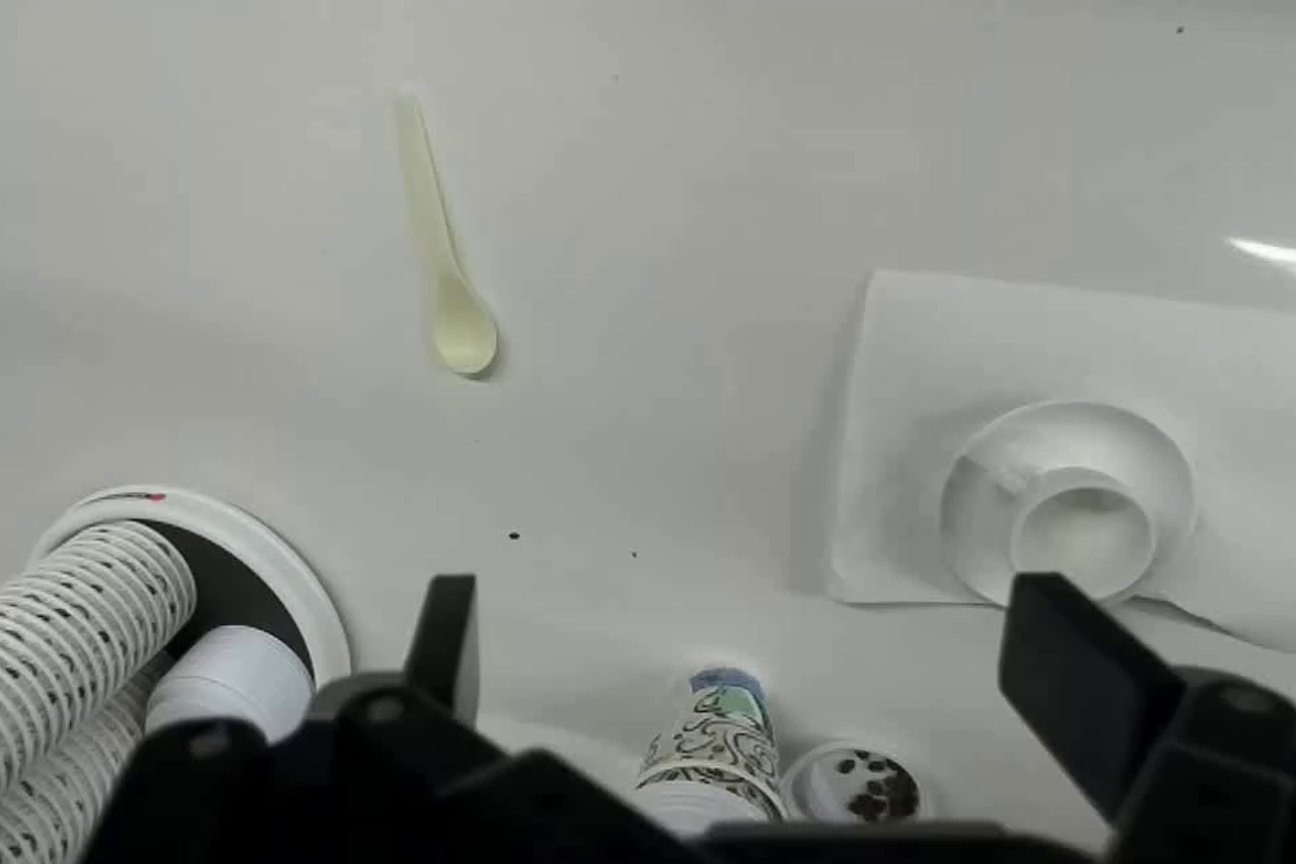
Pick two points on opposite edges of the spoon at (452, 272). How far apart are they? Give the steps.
Real span ≈ 14.3 cm
Endpoints: (419, 105), (473, 376)
Span in the image = √((473 − 419)² + (376 − 105)²) = 276 px
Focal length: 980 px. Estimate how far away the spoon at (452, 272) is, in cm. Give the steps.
Distance = focal length × real span / span in the image = 980 × 14.3 / 276 = 50.8 cm
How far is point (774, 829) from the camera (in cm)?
9.9
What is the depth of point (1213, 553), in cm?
49.6
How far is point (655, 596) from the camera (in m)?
0.586
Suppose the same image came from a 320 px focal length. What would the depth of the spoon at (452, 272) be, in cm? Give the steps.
Distance = focal length × real span / span in the image = 320 × 14.3 / 276 = 16.6 cm
